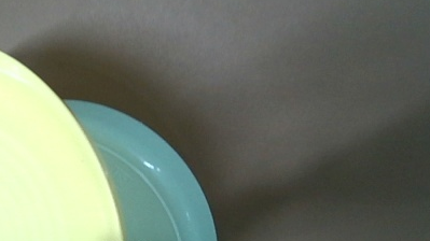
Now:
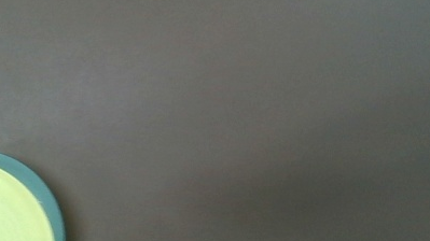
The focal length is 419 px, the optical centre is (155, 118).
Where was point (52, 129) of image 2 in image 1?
[152, 37]
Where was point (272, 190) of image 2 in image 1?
out of view
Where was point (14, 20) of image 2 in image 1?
out of view
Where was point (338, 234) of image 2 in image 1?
out of view
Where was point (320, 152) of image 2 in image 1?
out of view
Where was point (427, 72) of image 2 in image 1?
out of view
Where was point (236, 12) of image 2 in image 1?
out of view
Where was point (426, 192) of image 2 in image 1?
out of view
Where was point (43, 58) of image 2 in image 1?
out of view
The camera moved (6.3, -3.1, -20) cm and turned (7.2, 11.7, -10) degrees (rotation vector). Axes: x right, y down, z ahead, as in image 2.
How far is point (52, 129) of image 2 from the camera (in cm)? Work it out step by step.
Same point in image 1: (152, 37)
Lens distortion: small
With the camera's turn undone = (152, 37) rotated by (-7.2, -11.7, 10) degrees = (76, 83)
Parallax in y = 83 - 129 = -46 px
Pixels from centre = 83 - 118 = -35 px
Depth = (focal length × move down - pixels from centre × move ahead) / parallax = (419 × (-3.1) - (-35) × (-20)) / (-46) = (-1298.9 - 700) / (-46) = -1998.9 / (-46) = 43.5 cm
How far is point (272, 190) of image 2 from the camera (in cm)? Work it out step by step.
Same point in image 1: out of view, so can't triangulate
Depth by eye ≈ 41.8 cm
